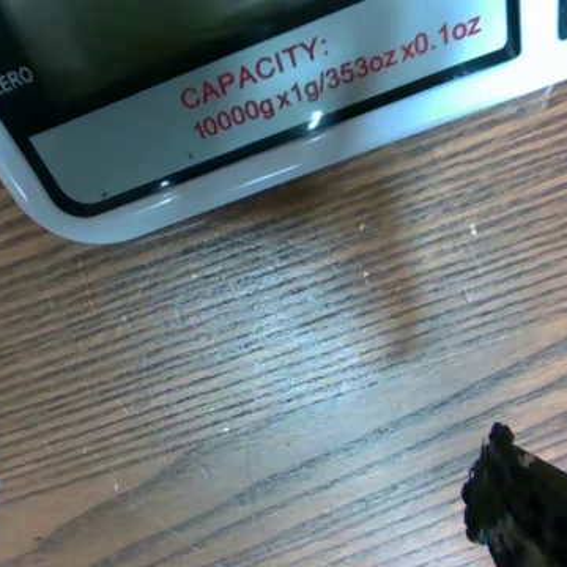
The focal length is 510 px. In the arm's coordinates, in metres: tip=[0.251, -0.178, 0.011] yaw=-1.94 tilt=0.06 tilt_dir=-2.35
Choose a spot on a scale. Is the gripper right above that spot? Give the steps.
Scale: at (255, 95)
Going straight down, the gripper lands at: (231, 391)
Offset right in the picture ~ 0.002 m
Offset up in the picture ~ 0.065 m
Picture right, in the arm's axes = (cos(yaw), sin(yaw)) = (cos(-1.94), sin(-1.94)) = (-0.361, -0.933)
Picture up, in the arm's axes = (-sin(yaw), cos(yaw)) = (0.933, -0.361)
Move = offset right * picture right + offset up * picture up = 0.002 * (-0.361, -0.933) + 0.065 * (0.933, -0.361) = (0.060, -0.025) m
Target = tip + move = (0.251, -0.178) + (0.060, -0.025) = (0.311, -0.203) m
Length of the move = sqrt(0.060**2 + (-0.025)**2) = 0.065 m
Lined up (within 0.02 m)? 0.065 >= 0.02, so no
